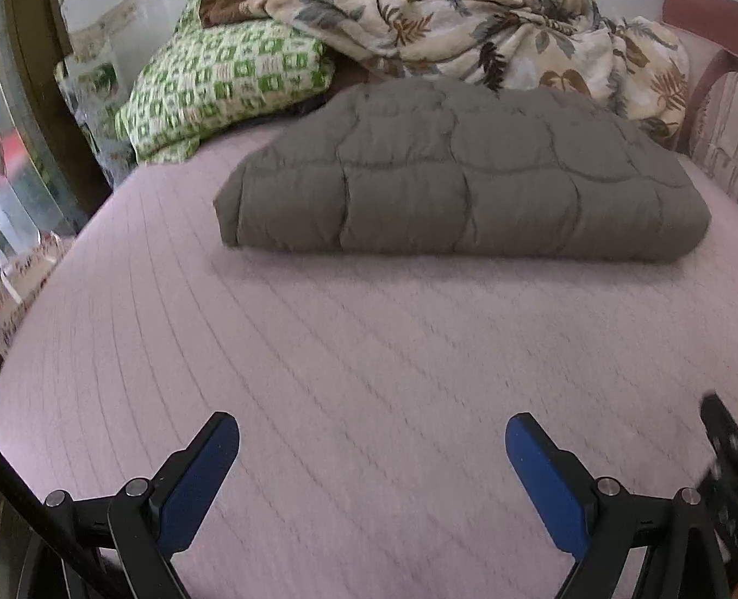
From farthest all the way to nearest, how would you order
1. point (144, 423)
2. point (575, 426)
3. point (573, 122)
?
point (573, 122)
point (144, 423)
point (575, 426)

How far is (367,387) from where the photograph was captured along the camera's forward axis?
0.731 ft

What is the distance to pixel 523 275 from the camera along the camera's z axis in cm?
28.1

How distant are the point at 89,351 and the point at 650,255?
2.009ft

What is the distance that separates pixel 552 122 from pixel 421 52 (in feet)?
1.175

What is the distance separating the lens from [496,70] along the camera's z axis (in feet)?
1.601

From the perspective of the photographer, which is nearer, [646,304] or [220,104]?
[646,304]

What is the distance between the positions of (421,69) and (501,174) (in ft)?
1.323

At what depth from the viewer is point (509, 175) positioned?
24.7 cm

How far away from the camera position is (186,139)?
1.952ft

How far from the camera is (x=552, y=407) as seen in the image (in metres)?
0.192

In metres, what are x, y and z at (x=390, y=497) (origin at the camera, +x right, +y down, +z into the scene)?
(0.012, 0.115, 0.171)

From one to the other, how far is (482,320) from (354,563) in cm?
19.7

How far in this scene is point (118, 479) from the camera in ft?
0.597

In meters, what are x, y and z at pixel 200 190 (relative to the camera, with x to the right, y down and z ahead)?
(-0.274, -0.182, 0.478)

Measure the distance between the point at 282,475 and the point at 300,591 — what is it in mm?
78

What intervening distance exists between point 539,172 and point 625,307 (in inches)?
5.72

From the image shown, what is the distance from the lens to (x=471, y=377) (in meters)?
0.218

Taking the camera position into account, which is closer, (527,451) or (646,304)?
(527,451)

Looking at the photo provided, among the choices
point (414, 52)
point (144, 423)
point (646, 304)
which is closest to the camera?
point (144, 423)

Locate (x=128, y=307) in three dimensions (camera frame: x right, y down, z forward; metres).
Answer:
(-0.276, 0.005, 0.312)

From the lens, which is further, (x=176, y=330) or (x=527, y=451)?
(x=176, y=330)

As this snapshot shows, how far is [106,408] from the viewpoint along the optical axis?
0.738 feet
